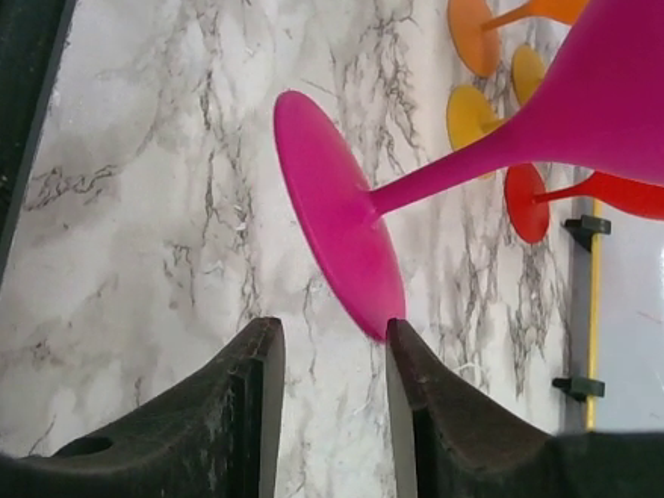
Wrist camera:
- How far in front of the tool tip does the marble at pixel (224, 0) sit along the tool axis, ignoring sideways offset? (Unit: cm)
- 21.7 cm.
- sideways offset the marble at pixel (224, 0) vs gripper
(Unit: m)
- It's 0.061 m to the left.
